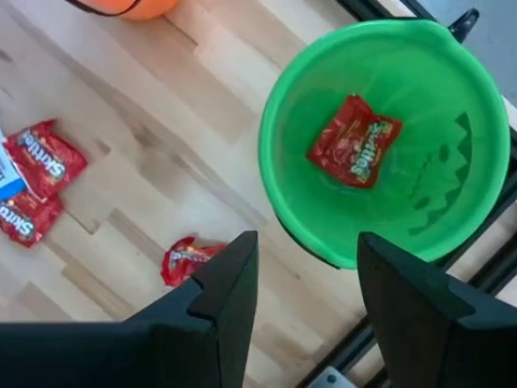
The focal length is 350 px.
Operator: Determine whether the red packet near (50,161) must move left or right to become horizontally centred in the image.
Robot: Right.
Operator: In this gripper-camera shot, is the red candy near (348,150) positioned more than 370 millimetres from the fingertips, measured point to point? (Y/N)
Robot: N.
